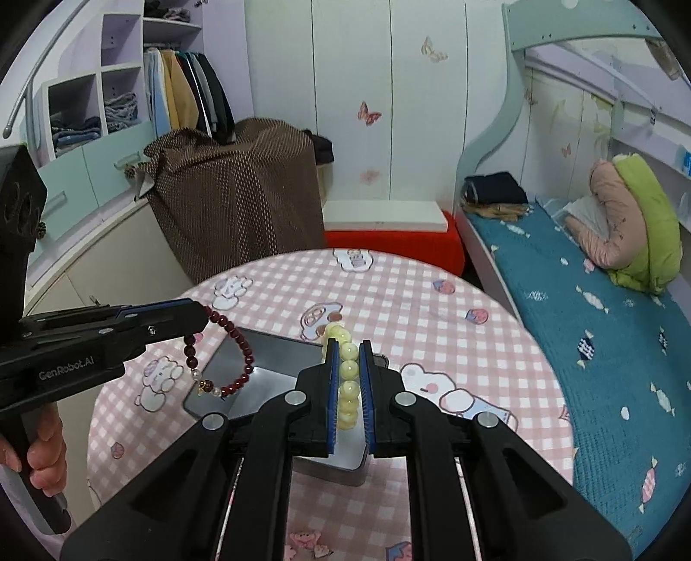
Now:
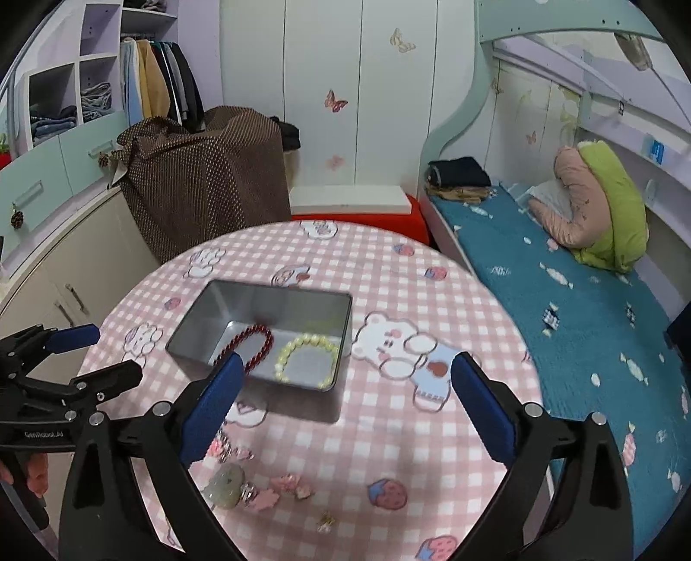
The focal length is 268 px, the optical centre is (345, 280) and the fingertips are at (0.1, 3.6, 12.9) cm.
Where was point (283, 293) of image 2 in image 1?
[309, 348]
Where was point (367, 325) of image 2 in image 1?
[402, 377]
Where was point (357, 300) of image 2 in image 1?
[392, 348]
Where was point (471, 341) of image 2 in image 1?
[510, 397]
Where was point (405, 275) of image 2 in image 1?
[445, 318]
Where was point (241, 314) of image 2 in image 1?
[265, 361]
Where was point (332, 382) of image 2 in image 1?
[361, 462]
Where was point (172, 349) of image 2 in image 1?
[188, 406]
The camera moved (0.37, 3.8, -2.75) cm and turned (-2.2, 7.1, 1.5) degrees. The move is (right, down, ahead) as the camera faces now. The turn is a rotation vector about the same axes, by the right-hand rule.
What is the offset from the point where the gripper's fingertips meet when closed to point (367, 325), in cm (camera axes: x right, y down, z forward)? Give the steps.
In image 1: (402, 377)
Lens distortion: too large to triangulate
Estimated depth ≈ 28.6 cm
Right of the camera = (x - centre x) * depth / focal length = (367 - 345) * 28.6 / 268 = 2.3 cm
Down from the camera = (y - centre y) * depth / focal length = (325 - 280) * 28.6 / 268 = 4.8 cm
Offset = (right, down, depth) - fingertips = (2.3, 4.8, 28.6) - (0.1, 3.6, 12.9) = (2.2, 1.2, 15.7) cm
Between the fingers? no
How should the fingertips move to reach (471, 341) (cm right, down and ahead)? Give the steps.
In image 1: (510, 397)
Lens distortion: too large to triangulate
Estimated depth ≈ 26.2 cm
Right of the camera ≈ 13.7 cm
Down from the camera ≈ 6.7 cm
Offset = (right, down, depth) - fingertips = (13.7, 6.7, 26.2) - (0.1, 3.6, 12.9) = (13.6, 3.1, 13.3) cm
Between the fingers? no
